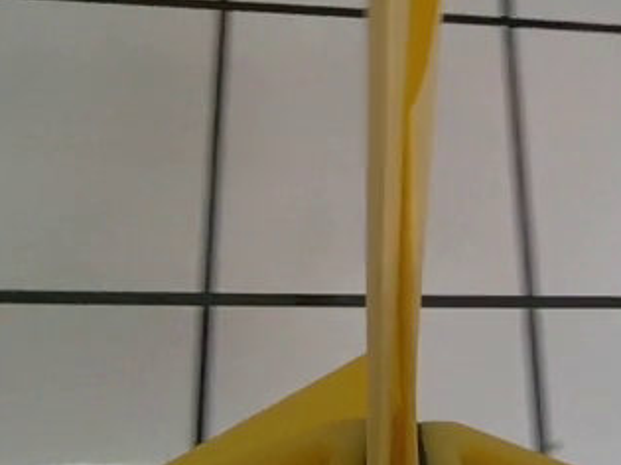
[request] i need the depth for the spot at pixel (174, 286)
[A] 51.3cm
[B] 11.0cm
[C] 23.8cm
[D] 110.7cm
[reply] C
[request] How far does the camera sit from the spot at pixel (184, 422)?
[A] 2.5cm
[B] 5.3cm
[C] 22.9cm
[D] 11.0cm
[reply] C
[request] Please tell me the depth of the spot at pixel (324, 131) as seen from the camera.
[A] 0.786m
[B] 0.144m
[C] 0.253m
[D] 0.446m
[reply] C
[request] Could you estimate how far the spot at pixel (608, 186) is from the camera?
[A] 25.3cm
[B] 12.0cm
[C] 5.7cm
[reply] A
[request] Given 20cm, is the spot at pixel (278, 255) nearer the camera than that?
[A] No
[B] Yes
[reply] A
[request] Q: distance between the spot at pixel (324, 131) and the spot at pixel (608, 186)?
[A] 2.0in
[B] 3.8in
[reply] B
